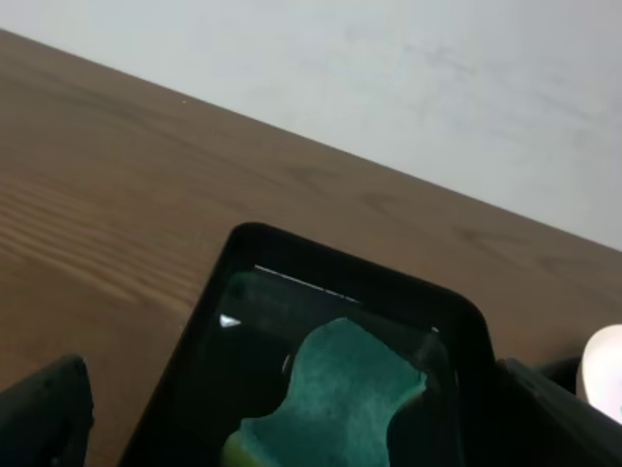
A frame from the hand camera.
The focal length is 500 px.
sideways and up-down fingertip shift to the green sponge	0.6 inches right, then 5.3 inches down
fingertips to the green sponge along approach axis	3.7 inches
